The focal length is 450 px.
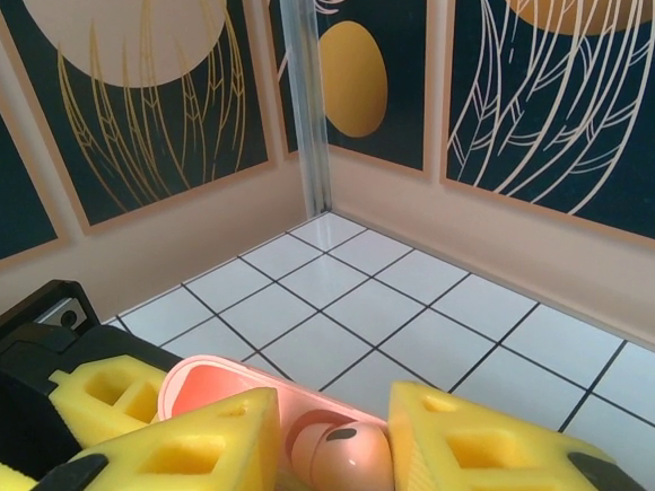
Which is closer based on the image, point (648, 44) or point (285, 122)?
point (648, 44)

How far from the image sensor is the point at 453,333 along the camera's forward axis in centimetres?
53.6

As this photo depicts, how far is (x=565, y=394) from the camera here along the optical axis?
0.447m

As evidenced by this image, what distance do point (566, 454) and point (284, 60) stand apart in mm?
765

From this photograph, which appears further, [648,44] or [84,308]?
[648,44]

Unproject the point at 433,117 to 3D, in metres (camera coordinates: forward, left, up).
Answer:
(0.621, -0.147, 0.178)

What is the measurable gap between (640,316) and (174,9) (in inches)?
27.78

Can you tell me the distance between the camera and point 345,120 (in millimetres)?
760

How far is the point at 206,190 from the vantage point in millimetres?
726

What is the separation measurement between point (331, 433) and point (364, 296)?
1.722 feet

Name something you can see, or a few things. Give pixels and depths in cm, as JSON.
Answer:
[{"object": "glossy coral-pink earbud", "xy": [342, 462], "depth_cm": 8.4}]

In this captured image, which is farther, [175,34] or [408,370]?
[175,34]

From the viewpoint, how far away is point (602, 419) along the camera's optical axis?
0.419 meters

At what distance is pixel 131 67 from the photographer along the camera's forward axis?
0.592m

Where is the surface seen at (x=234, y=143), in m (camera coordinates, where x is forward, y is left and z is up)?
(0.734, 0.154, 0.167)

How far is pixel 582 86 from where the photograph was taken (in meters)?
0.463

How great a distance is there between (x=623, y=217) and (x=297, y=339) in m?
0.394

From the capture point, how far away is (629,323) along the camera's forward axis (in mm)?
524
